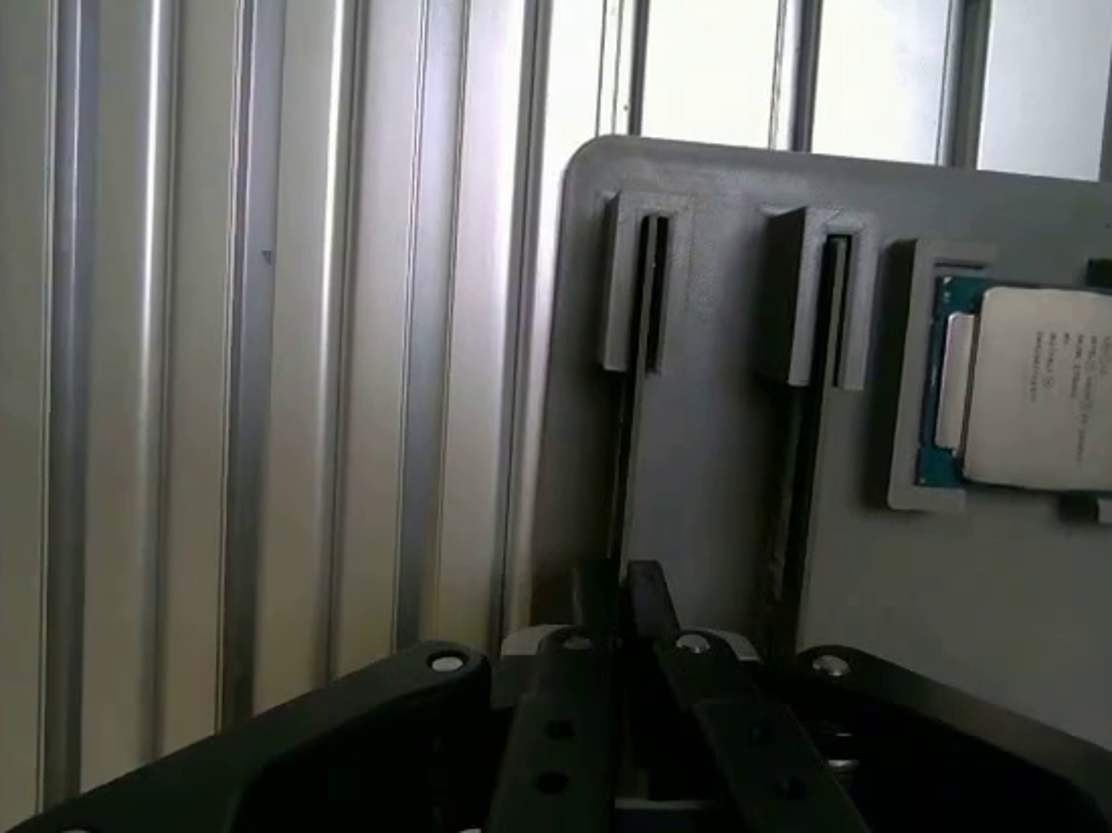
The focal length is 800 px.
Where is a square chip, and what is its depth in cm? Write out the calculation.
Pixel: (1046, 379)
Endpoints: (1039, 487), (1055, 290)
Size in pixels = sqrt((1055 - 1039)^2 + (487 - 290)^2) = 198 px
Physical size ≈ 4.1 cm
Distance from the camera = focal length * physical size / size in pixels = 800 * 4.1 / 198 = 16.6 cm
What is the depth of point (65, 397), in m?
0.179
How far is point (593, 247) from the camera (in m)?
0.175
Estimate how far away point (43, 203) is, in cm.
17.5
